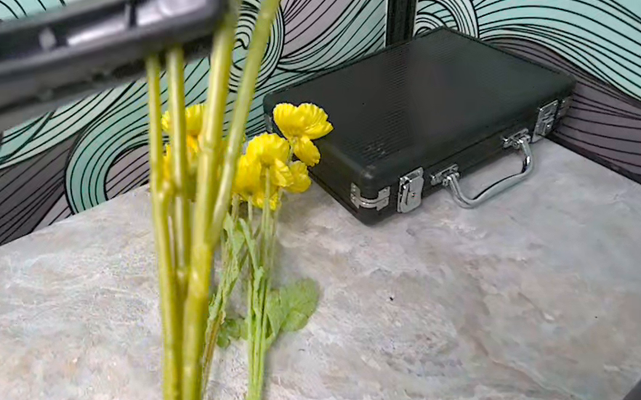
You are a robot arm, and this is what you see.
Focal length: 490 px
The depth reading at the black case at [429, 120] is 56.9 cm.
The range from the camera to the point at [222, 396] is 37.5 cm.
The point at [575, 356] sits 41.5 cm from the camera.
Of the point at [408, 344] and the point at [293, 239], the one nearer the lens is the point at [408, 344].
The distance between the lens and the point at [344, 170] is 51.4 cm.
